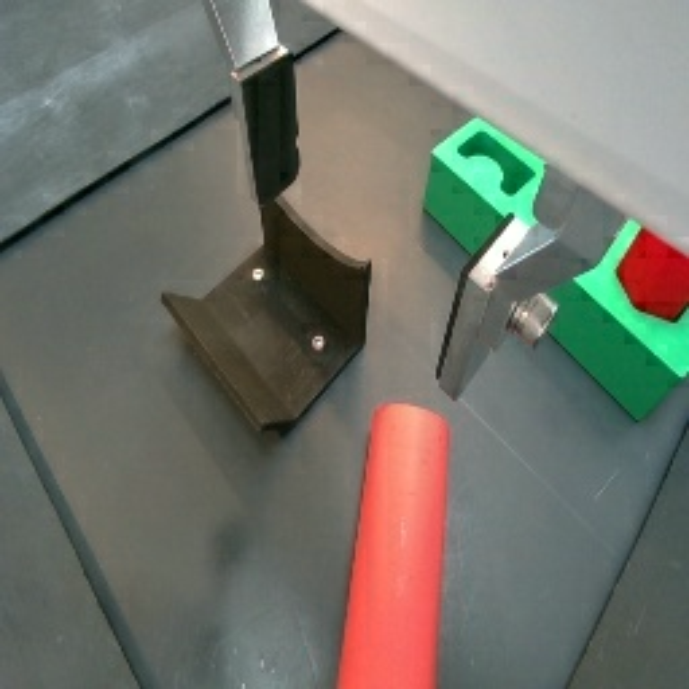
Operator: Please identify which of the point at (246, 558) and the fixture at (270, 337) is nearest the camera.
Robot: point at (246, 558)
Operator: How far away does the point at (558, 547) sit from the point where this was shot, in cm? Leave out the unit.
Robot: 27.7
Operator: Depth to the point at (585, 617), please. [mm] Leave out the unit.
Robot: 259
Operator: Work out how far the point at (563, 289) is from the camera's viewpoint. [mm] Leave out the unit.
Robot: 322
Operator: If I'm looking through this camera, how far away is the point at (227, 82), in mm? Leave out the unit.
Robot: 479
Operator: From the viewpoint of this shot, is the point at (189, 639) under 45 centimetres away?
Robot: yes
